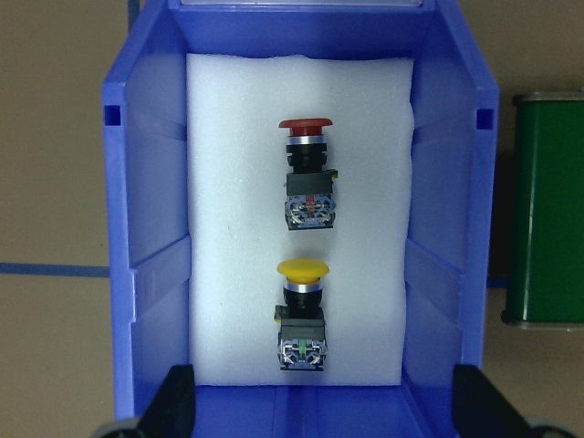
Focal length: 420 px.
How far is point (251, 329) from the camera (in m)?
0.337
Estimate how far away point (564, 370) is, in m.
0.374
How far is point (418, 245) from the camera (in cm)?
29.8
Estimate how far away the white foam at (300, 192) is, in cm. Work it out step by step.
Physical size: about 25.4 cm
Edges: (300, 57), (300, 383)
Size in the image = 383 - 57 = 326 px
Distance = focal length * physical size / size in the image = 420 * 25.4 / 326 = 32.7 cm
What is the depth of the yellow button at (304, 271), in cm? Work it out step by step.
Physical size: about 3.8 cm
Edges: (277, 271), (328, 271)
Size in the image = 328 - 277 = 51 px
Distance = focal length * physical size / size in the image = 420 * 3.8 / 51 = 31.3 cm
